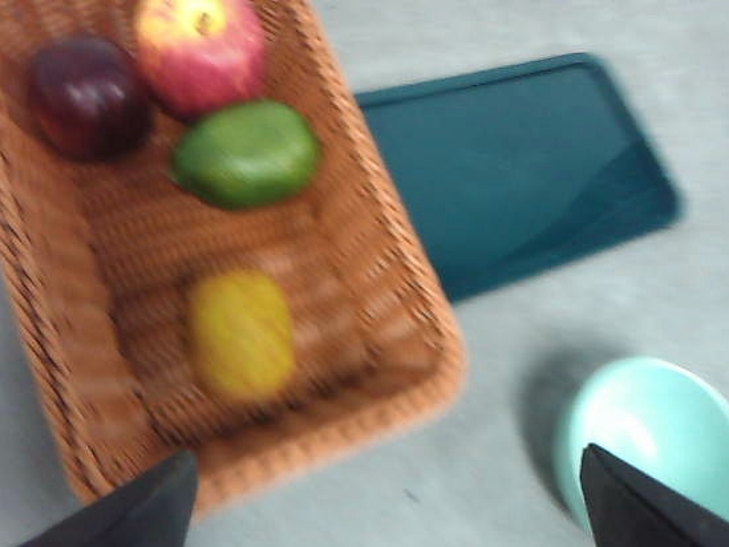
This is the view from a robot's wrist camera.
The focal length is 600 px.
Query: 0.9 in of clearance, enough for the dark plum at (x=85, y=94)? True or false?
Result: False
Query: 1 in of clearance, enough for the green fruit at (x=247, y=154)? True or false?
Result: False
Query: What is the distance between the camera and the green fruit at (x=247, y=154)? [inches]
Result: 12.9 in
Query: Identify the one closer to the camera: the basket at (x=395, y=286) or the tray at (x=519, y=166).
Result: The basket
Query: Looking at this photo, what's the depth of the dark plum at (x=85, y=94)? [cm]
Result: 30.6 cm
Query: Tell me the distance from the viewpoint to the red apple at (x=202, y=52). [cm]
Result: 32.0 cm
